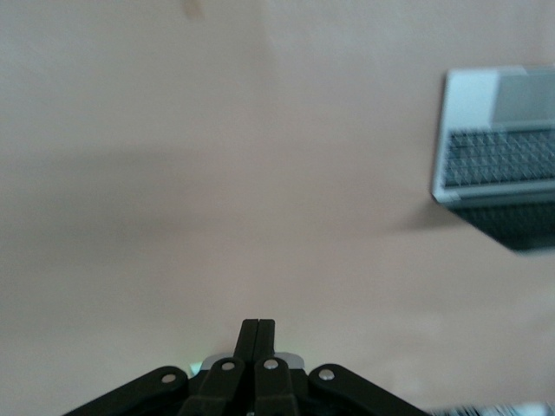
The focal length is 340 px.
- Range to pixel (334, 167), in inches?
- 21.9 in
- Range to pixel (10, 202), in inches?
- 20.3 in
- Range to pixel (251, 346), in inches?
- 5.3 in
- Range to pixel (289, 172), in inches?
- 21.6 in
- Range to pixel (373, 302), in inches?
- 26.4 in
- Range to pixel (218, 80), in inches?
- 19.1 in
